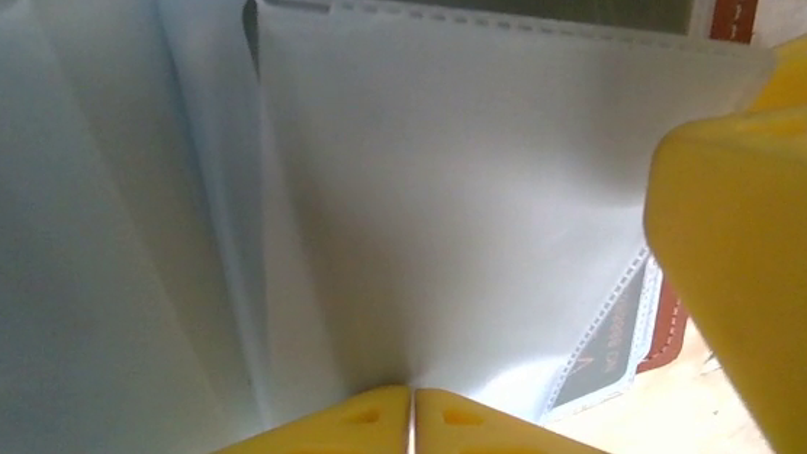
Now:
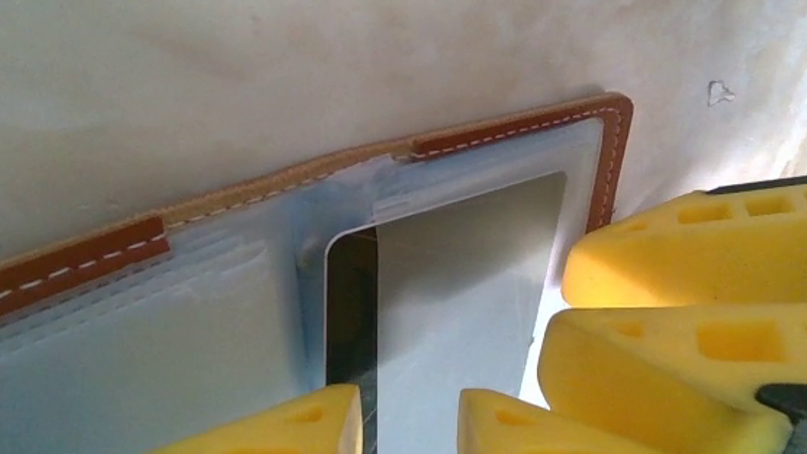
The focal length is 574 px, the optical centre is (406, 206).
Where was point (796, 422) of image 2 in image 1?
moved
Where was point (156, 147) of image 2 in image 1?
out of view
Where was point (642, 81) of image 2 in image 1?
out of view
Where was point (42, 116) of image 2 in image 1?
out of view
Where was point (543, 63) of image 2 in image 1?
out of view
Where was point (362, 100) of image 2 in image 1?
out of view
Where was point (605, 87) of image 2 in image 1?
out of view
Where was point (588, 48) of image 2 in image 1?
out of view
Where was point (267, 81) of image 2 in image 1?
out of view
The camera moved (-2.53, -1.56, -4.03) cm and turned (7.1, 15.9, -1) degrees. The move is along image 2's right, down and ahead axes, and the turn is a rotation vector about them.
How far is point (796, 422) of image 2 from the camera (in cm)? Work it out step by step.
In image 1: it moved, so can't triangulate
Depth by eye: about 6.1 cm
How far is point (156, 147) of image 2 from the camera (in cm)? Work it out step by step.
In image 1: out of view, so can't triangulate
Depth by eye: about 7.6 cm
